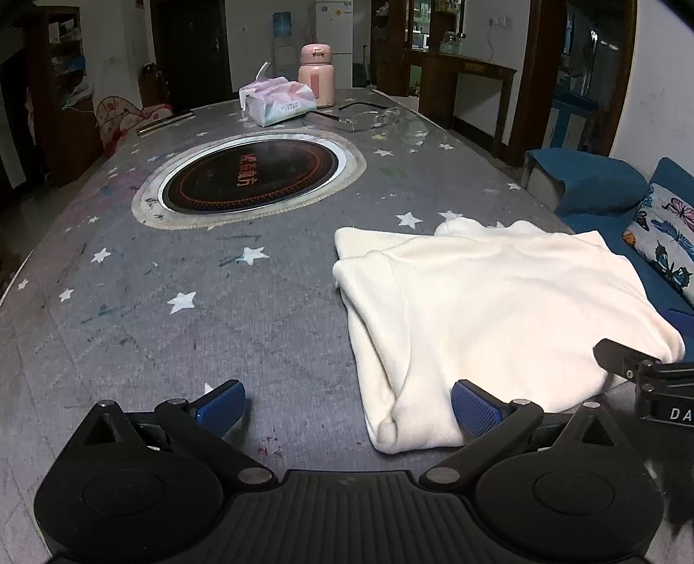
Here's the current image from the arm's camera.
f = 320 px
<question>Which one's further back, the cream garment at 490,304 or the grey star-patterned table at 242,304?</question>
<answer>The more distant is the grey star-patterned table.</answer>
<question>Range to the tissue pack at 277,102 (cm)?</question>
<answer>Approximately 49.1 cm.</answer>
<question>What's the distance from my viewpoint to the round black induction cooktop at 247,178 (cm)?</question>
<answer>Maybe 36.2 cm.</answer>
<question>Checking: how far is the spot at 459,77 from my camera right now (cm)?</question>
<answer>The camera is 222.8 cm from the spot at 459,77.</answer>
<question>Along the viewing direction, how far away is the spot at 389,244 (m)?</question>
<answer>Estimated at 0.235 m.</answer>
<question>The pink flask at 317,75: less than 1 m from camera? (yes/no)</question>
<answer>Yes.</answer>
